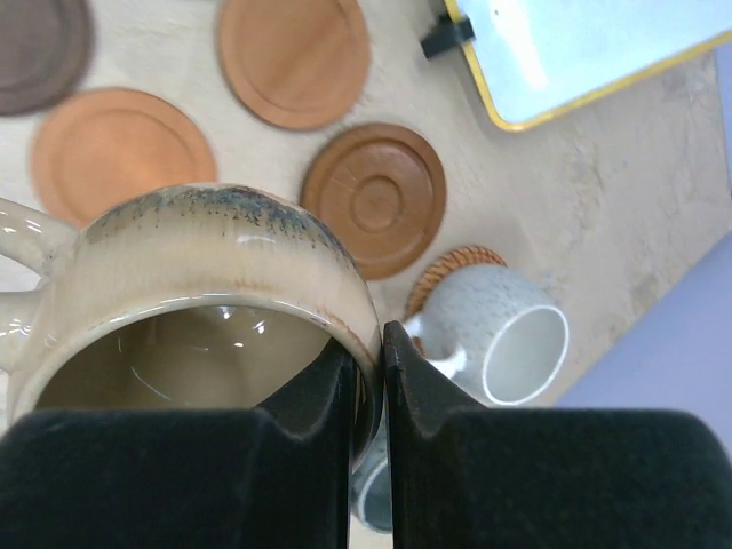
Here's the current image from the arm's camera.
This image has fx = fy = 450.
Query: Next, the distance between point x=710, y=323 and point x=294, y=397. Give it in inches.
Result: 22.6 in.
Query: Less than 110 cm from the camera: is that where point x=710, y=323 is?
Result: Yes.
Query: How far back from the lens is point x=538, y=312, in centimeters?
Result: 32.0 cm.
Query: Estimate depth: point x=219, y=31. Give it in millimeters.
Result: 238 mm.
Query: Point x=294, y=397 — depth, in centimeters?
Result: 8.5 cm.
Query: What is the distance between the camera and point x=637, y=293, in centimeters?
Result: 49.9 cm.
